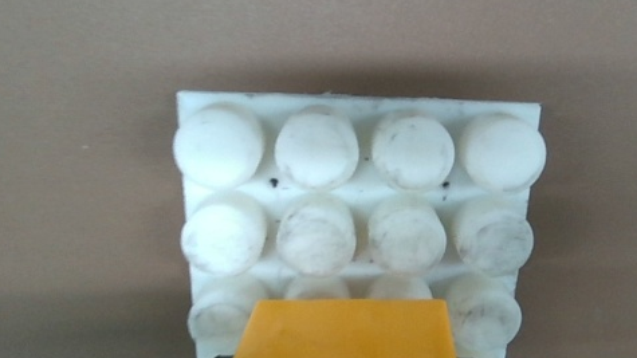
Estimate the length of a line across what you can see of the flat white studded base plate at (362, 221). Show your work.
True size ≈ 12.5 cm
Opposite edges: (179, 239), (529, 256)
Apparent size = √((529 − 179)² + (256 − 239)²) = 350 px
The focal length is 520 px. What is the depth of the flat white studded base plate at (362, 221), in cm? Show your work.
Distance = focal length × true size ÷ apparent size = 520 × 12.5 ÷ 350 = 18.6 cm
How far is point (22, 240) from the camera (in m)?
0.195
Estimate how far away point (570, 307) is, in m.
0.229
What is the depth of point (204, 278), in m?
0.195
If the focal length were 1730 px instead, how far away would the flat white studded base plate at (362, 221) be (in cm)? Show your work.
Distance = focal length × true size ÷ apparent size = 1730 × 12.5 ÷ 350 = 61.8 cm
